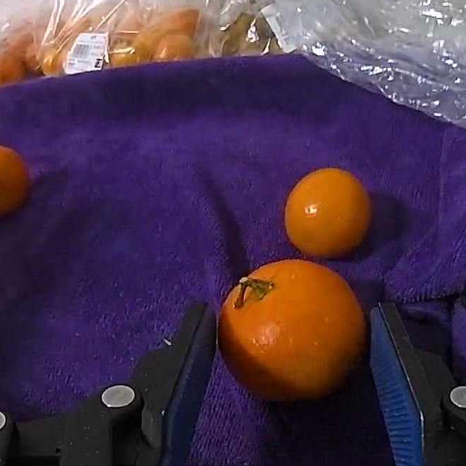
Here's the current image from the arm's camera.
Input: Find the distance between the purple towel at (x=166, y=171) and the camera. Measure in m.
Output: about 0.217 m
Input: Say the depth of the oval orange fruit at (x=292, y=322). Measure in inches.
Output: about 4.0 in
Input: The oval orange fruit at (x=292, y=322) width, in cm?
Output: about 3.8 cm
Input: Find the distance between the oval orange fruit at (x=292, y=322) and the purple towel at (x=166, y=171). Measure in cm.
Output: about 13.8 cm
